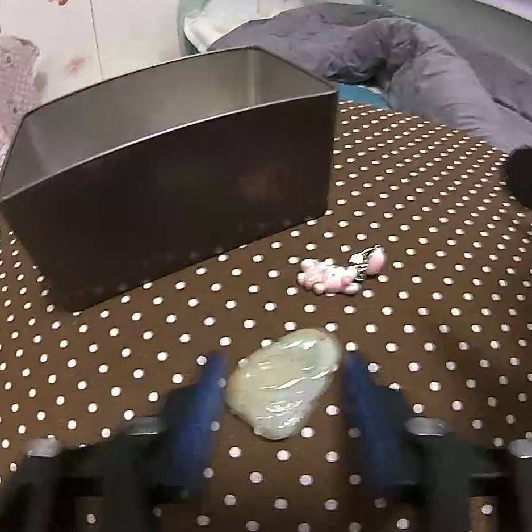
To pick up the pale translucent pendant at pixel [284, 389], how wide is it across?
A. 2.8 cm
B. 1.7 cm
A
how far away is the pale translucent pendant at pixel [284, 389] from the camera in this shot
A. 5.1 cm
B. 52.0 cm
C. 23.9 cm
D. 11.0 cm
D
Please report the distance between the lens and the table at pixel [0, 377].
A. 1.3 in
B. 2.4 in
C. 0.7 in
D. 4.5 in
D
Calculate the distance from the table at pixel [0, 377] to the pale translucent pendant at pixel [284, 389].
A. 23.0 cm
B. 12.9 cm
B
